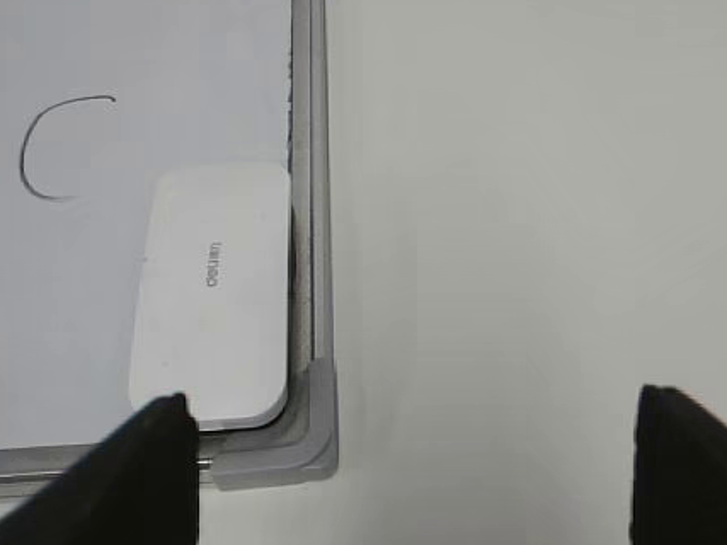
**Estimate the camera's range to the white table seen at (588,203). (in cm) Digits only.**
40.6

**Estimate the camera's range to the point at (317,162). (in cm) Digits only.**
42.0

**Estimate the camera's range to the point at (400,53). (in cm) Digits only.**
47.3

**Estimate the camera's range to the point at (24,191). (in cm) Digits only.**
42.4

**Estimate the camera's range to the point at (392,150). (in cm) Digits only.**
43.3

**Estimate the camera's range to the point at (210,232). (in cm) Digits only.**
36.2

